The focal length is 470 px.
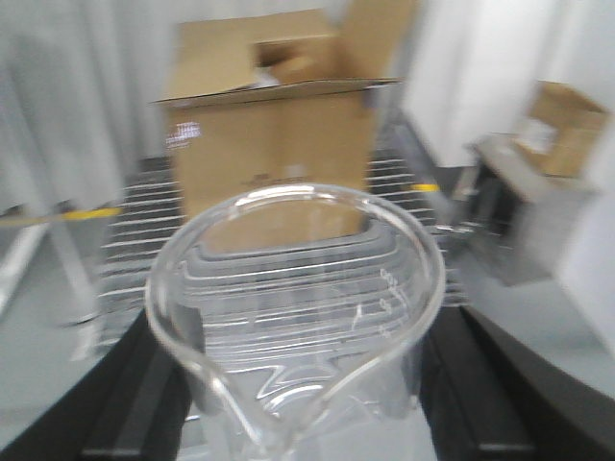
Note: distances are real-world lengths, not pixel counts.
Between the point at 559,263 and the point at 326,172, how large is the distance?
84.7 centimetres

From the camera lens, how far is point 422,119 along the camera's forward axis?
6.645 feet

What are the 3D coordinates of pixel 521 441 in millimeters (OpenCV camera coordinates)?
(32, 34, 71)

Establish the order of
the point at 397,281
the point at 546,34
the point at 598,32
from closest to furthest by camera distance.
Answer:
the point at 397,281, the point at 598,32, the point at 546,34

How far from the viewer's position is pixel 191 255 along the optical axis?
0.120m

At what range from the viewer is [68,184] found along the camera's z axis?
5.905 feet

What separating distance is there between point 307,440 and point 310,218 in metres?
0.065

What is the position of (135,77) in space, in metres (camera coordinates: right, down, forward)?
(-0.605, -0.483, 1.683)

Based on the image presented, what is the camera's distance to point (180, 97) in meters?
1.054

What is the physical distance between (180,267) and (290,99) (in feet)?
3.358

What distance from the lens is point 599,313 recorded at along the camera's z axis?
1376 mm

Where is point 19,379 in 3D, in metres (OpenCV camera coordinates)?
(-0.767, 0.445, 1.276)

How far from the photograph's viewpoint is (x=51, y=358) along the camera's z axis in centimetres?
132.9

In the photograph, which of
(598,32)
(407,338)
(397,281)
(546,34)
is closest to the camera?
(407,338)

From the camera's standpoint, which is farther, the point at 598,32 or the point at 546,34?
the point at 546,34

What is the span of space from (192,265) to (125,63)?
5.562ft

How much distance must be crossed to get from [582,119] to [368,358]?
54.48 inches

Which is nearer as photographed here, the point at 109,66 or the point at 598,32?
the point at 598,32

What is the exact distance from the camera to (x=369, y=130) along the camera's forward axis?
1185mm

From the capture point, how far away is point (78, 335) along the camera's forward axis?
139.1 cm

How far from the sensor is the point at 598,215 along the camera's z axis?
1.350 m

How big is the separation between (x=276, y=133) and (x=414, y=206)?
0.579m
